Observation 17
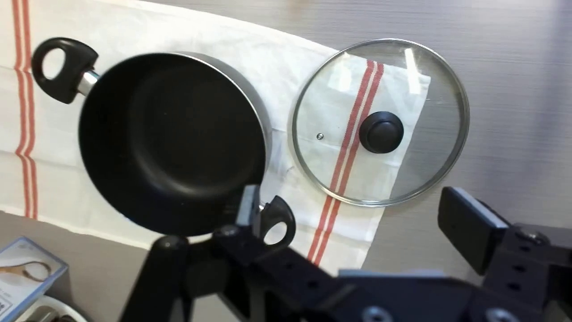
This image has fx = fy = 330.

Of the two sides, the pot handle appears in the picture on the left.
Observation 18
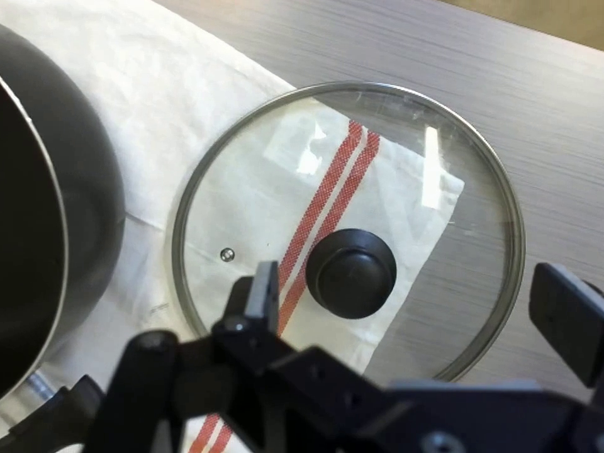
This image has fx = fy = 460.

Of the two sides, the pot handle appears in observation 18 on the left.
